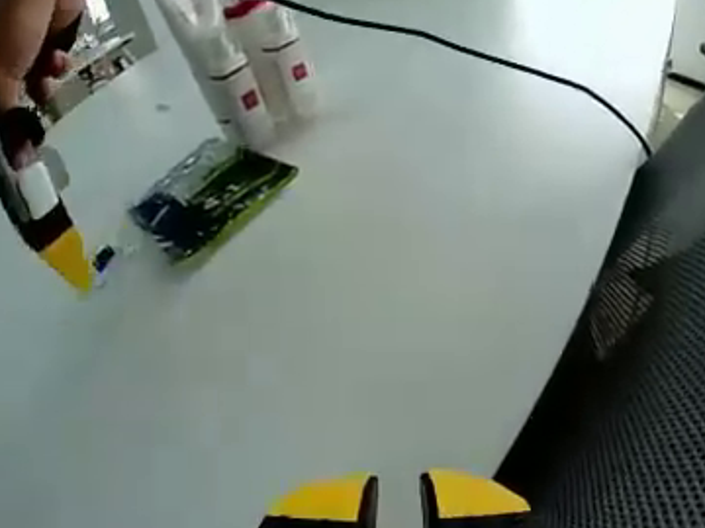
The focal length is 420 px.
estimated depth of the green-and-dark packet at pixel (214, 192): 0.328 m
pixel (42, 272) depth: 0.348 m
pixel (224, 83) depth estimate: 0.307 m
